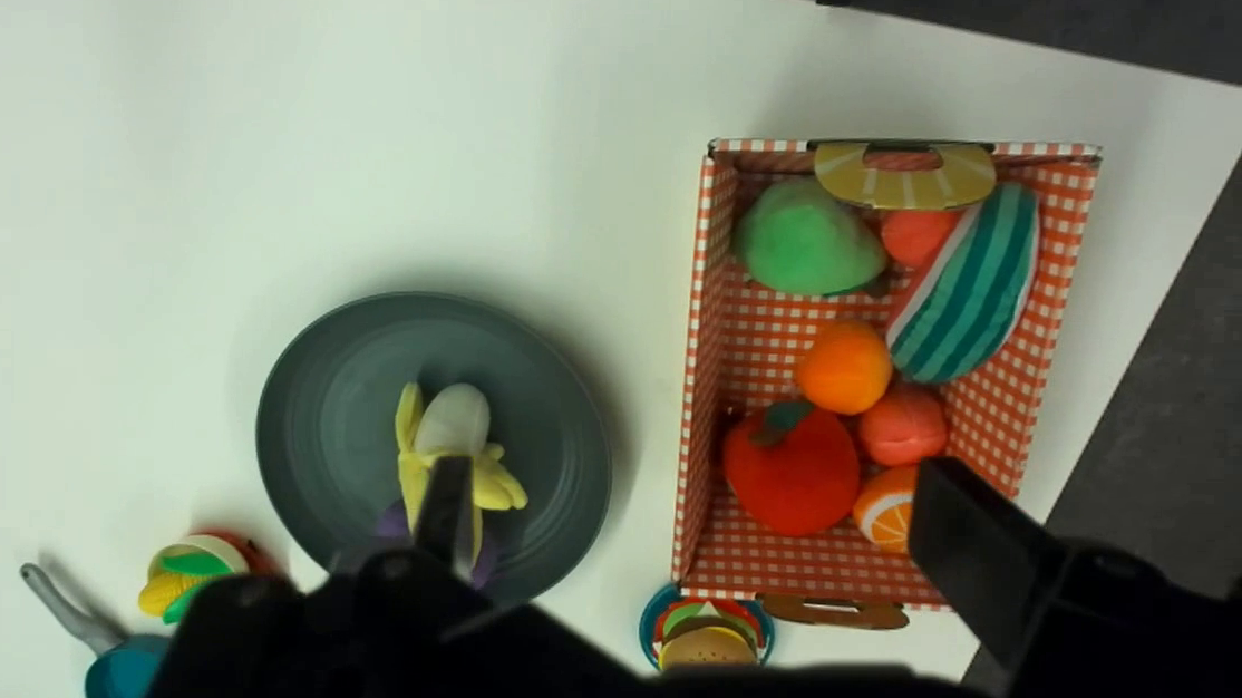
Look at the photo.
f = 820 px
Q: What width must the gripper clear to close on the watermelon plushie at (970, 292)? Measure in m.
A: 0.049
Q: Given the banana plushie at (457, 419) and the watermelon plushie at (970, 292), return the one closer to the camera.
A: watermelon plushie
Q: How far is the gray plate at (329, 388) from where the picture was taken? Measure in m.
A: 0.592
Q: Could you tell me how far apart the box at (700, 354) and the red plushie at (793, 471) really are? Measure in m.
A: 0.097
